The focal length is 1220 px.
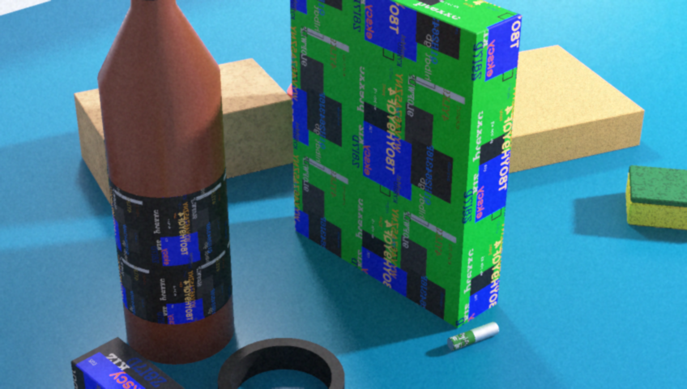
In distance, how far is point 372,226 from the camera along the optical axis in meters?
1.038

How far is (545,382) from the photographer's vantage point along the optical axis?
0.946 metres

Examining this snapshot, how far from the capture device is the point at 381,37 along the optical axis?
941 millimetres

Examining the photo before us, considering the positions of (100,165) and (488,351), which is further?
(100,165)

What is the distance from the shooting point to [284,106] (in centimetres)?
119.6

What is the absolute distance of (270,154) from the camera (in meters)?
1.216

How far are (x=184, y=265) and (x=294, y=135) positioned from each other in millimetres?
204

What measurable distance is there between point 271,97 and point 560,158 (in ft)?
0.975

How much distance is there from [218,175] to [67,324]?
209 millimetres

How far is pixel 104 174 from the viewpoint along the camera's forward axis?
115.6 centimetres

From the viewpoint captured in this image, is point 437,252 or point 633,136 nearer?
point 437,252

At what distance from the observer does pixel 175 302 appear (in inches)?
36.70

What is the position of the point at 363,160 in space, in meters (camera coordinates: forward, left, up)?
(1.014, -0.016, 0.029)

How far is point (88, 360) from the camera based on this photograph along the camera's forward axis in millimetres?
910

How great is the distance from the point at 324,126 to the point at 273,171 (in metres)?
0.194

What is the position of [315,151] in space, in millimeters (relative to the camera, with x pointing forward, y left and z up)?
(1059, 24, 37)

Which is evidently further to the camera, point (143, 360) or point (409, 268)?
point (409, 268)
